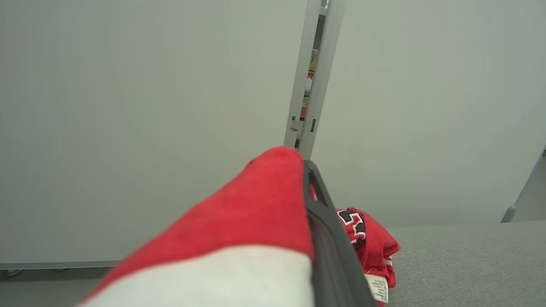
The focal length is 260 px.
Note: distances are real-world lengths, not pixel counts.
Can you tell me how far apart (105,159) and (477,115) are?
103.9 centimetres

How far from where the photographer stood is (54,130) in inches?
21.34

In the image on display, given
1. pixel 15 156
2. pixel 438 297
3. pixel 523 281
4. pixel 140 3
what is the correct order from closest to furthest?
pixel 438 297 → pixel 523 281 → pixel 140 3 → pixel 15 156

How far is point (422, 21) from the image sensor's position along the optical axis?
61.0 centimetres

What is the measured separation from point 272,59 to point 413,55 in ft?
1.236

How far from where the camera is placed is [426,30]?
2.035 feet

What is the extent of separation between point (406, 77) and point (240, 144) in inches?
18.59

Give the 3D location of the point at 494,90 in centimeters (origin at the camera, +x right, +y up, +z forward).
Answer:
(68.5, 19.5, 73.8)

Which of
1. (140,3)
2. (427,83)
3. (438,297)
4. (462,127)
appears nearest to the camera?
(438,297)

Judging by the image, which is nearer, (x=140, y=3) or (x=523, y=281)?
(x=523, y=281)

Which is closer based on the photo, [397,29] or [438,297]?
[438,297]

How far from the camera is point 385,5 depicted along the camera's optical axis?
574mm

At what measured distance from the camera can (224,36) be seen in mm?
544

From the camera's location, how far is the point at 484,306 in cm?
33.6

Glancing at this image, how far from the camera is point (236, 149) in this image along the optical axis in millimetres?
648

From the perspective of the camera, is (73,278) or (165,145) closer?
(165,145)

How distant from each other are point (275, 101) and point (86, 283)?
687 mm

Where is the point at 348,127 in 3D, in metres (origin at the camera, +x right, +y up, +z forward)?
(0.206, 0.069, 0.691)

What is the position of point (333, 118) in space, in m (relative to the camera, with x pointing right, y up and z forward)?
(0.161, 0.091, 0.671)

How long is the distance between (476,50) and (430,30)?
17.9cm

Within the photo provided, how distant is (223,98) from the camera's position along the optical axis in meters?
0.595

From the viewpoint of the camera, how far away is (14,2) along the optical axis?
44.2 cm

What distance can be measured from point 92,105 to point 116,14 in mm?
187
